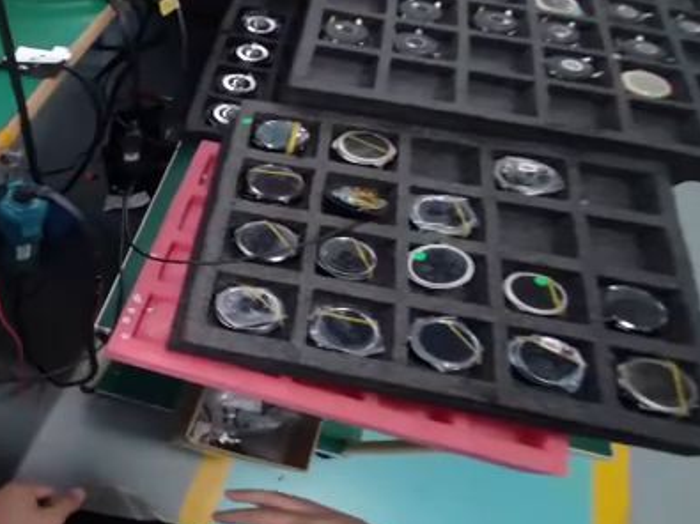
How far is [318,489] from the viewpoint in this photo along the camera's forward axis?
1004 millimetres

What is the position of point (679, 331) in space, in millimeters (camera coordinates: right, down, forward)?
(212, 68, 559)

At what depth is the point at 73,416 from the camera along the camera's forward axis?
86.2cm

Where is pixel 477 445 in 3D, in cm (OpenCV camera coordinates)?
(8.5, 18.8, 52.1)

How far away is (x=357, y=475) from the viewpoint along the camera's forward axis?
1018 mm

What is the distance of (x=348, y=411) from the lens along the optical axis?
0.49m

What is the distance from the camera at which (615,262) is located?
588 mm

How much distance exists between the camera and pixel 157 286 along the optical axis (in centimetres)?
47.1

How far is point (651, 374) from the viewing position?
538mm

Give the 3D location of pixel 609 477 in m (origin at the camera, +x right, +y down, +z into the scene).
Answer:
(0.399, 0.500, 1.284)

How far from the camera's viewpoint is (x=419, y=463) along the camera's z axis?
1058 mm

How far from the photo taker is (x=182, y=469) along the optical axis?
0.88 metres
